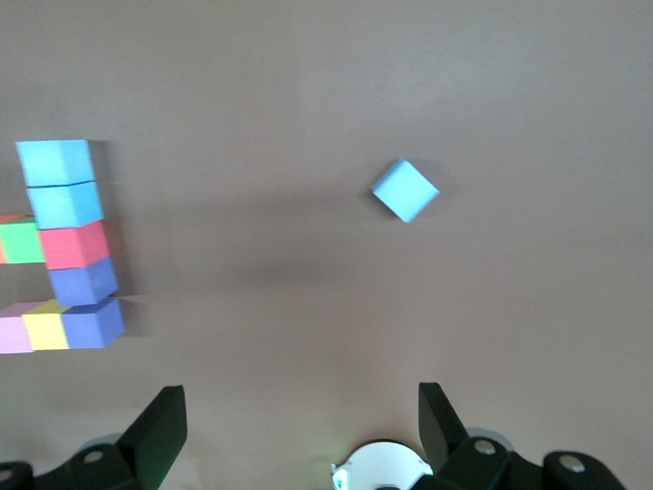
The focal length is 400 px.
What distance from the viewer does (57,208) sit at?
556 mm

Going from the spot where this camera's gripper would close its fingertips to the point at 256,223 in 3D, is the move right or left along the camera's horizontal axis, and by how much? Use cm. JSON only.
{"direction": "left", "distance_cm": 10.0}

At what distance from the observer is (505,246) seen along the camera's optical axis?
1.935 feet

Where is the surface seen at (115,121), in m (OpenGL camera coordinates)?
(-0.314, 0.183, -0.576)

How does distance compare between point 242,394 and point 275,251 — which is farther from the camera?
point 242,394

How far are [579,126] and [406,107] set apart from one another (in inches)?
9.30

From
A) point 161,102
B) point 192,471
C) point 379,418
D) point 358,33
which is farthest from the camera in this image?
point 192,471

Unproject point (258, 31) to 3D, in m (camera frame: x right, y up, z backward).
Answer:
(-0.095, 0.290, -0.528)

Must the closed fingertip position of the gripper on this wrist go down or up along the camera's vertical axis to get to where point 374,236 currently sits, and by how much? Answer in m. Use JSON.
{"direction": "up", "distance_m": 0.075}

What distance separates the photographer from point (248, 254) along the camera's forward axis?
62.2cm

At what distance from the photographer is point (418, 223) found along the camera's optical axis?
0.589 meters

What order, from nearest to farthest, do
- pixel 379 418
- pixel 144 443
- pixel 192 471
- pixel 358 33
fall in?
pixel 144 443, pixel 358 33, pixel 379 418, pixel 192 471

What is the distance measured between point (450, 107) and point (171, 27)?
39.6cm

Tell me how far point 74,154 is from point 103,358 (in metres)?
0.363

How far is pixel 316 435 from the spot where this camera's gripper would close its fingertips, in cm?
62.2

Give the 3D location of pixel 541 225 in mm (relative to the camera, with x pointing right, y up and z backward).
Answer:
(312, 32, -577)

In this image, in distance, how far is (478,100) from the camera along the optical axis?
1.752ft

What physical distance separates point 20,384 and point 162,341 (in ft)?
1.005

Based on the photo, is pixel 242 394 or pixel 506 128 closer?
pixel 506 128

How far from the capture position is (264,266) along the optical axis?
627mm

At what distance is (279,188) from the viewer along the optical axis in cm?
58.8

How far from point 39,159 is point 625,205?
825mm

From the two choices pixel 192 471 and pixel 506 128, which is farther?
pixel 192 471

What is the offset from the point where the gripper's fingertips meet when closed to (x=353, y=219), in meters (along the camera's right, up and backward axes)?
(0.048, 0.100, -0.431)

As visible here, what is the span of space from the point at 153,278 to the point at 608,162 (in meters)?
0.706

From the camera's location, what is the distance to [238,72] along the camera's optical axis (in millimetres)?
545

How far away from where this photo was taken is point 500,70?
0.521m
